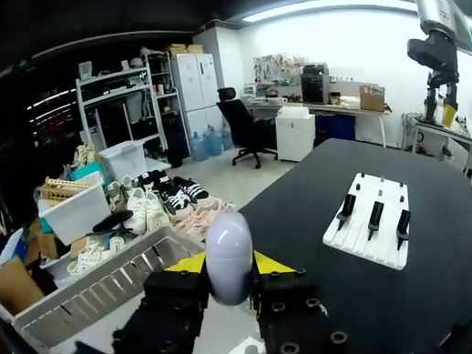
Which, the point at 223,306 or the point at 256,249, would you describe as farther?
the point at 256,249

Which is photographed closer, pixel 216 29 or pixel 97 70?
pixel 97 70

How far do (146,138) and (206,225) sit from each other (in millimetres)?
2662

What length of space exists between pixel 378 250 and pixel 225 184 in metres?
2.011

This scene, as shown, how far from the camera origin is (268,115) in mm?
3687

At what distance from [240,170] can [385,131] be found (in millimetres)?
2438

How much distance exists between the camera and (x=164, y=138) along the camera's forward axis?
2.977 metres

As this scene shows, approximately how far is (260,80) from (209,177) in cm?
237.9

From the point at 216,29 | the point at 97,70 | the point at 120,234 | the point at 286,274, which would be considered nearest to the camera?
the point at 286,274

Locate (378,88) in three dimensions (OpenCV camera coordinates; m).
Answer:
(1.781, -1.113, 1.721)

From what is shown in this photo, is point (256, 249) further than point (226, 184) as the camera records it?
No

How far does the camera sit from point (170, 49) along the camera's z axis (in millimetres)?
2725

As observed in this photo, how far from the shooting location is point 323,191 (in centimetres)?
43.0

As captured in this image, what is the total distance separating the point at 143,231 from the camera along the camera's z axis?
67.6 centimetres

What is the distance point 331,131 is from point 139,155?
263.2 centimetres

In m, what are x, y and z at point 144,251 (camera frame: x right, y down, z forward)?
(-0.130, 0.107, 0.240)

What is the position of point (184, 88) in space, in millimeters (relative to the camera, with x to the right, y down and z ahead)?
(-869, -1525, 2945)

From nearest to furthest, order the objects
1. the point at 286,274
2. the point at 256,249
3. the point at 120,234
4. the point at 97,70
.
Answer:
the point at 286,274
the point at 256,249
the point at 120,234
the point at 97,70

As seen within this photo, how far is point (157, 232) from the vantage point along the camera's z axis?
0.254m

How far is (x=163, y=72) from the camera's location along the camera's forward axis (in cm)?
290.7

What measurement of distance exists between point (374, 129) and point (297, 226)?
3.065 metres

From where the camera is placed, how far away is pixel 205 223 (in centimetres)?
64.1

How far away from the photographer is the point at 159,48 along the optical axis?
2936mm
